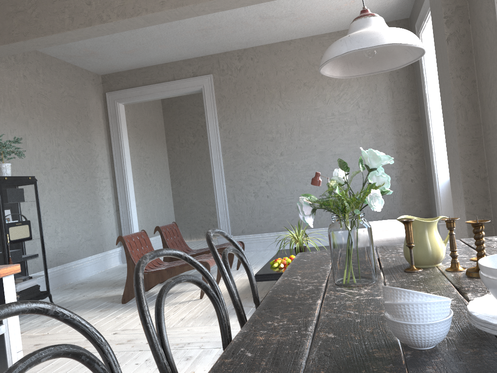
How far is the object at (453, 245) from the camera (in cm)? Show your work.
Edge pixels: (454, 217), (456, 272)
Real size ~ 17.0 cm
Size in the image = sqrt((456 - 454)**2 + (272 - 217)**2) = 55 px
Focal length ~ 430 px
Depth = focal length * real size / size in the image = 430 * 17.0 / 55 = 132.9 cm
